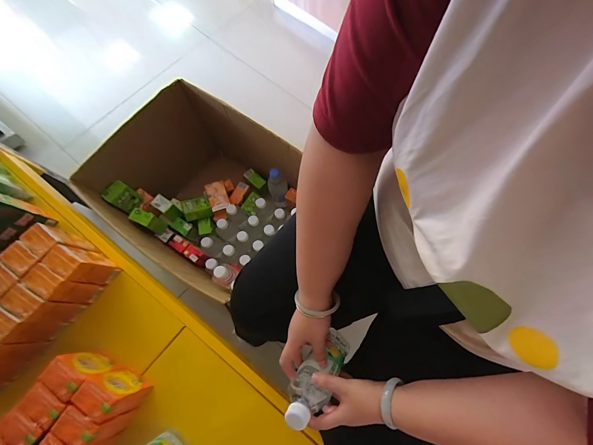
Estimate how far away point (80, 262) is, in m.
0.541
